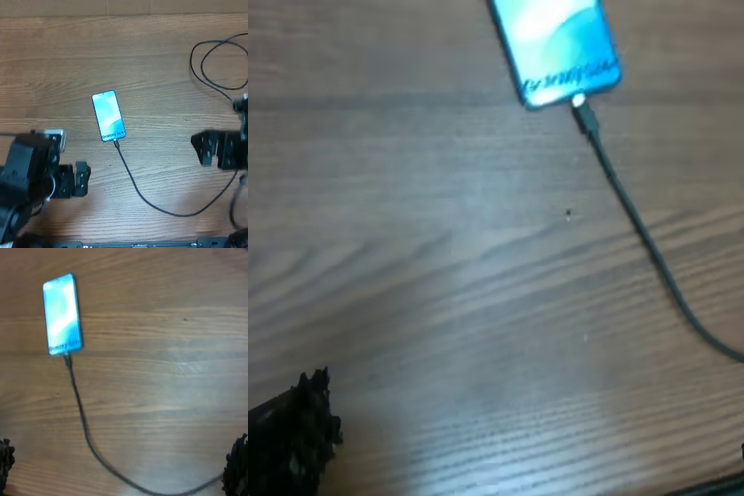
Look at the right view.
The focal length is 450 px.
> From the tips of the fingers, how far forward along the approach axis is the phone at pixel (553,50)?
0.260 metres
